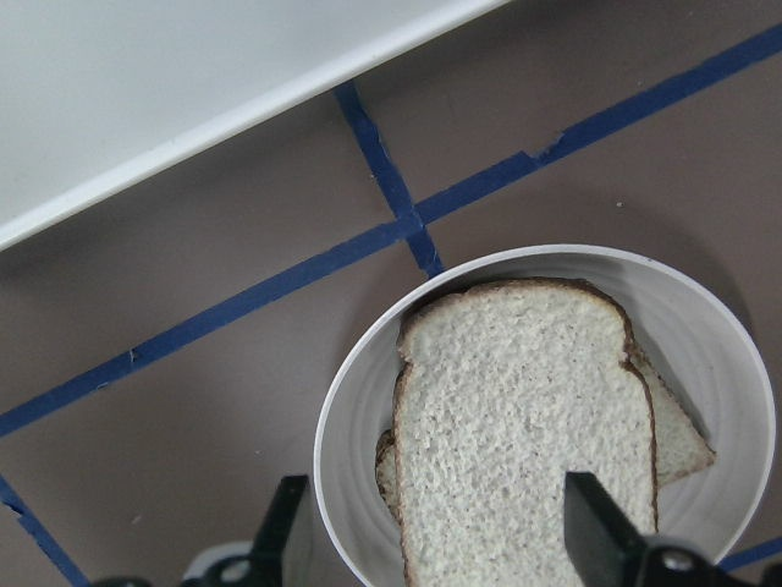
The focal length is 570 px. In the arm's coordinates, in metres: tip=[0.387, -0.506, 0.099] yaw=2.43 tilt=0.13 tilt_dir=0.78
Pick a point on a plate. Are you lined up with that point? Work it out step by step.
Plate: pixel (697, 343)
Where the gripper would land: (424, 390)
Error right in the picture ≈ 0.116 m
Error up in the picture ≈ 0.013 m
Picture right, in the arm's axes = (cos(yaw), sin(yaw)) = (cos(2.43), sin(2.43)) = (-0.757, 0.653)
Picture up, in the arm's axes = (-sin(yaw), cos(yaw)) = (-0.653, -0.757)
Move = error right × picture right + error up × picture up = 0.116 × (-0.757, 0.653) + 0.013 × (-0.653, -0.757) = (-0.096, 0.066) m
Target = tip + move = (0.387, -0.506) + (-0.096, 0.066) = (0.291, -0.440) m
Distance to move = √((-0.096)² + 0.066²) = 0.116 m
Lined up (within 0.02 m)? 0.116 ≥ 0.02, so no
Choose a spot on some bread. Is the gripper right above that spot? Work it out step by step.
Bread: pixel (519, 391)
Where the gripper would land: (424, 390)
Error right in the picture ≈ 0.038 m
Error up in the picture ≈ 0.001 m
Picture right, in the arm's axes = (cos(yaw), sin(yaw)) = (cos(2.43), sin(2.43)) = (-0.757, 0.653)
Picture up, in the arm's axes = (-sin(yaw), cos(yaw)) = (-0.653, -0.757)
Move = error right × picture right + error up × picture up = 0.038 × (-0.757, 0.653) + 0.001 × (-0.653, -0.757) = (-0.029, 0.024) m
Target = tip + move = (0.387, -0.506) + (-0.029, 0.024) = (0.358, -0.482) m
Distance to move = √((-0.029)² + 0.024²) = 0.038 m
Lined up (within 0.02 m)? 0.038 ≥ 0.02, so no
